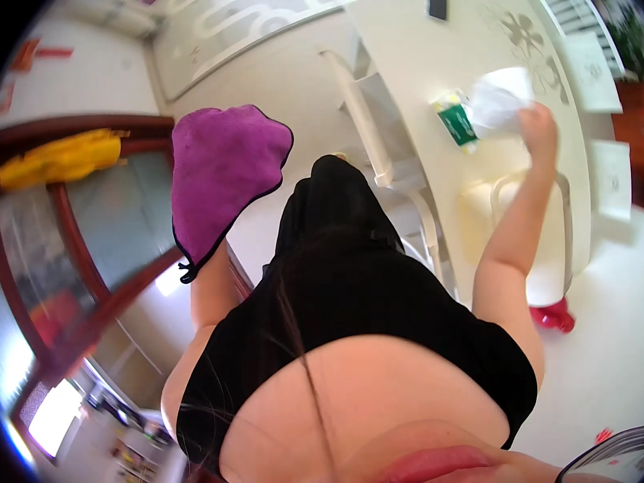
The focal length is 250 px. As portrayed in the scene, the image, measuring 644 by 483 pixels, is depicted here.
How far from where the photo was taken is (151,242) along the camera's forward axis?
1.096 m

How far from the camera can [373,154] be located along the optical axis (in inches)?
19.18

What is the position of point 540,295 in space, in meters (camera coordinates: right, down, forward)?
(0.588, 0.143, 0.459)

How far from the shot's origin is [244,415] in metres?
0.145

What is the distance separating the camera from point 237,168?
0.318m

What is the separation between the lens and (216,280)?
335 millimetres

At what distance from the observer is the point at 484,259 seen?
14.39 inches

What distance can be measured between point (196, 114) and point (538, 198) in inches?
20.54

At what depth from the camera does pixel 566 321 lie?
498 mm

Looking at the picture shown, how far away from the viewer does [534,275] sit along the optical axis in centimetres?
46.9

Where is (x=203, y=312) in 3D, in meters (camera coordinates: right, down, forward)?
(-0.184, 0.106, 0.337)

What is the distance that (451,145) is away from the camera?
1.881 feet

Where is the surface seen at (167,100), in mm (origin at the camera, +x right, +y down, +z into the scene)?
(-1110, -990, 1270)

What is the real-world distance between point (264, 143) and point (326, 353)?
0.944 feet
